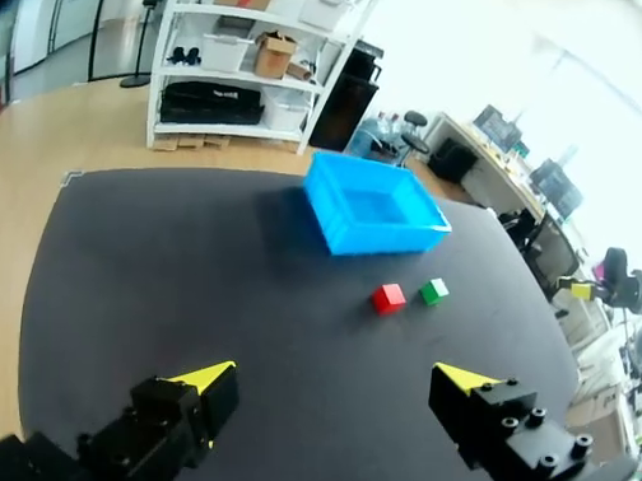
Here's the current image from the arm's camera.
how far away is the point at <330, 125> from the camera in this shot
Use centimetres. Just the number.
200
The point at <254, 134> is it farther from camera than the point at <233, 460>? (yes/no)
yes
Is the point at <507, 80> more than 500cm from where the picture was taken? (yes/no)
no
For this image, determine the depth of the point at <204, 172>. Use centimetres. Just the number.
41
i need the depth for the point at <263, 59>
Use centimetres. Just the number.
127
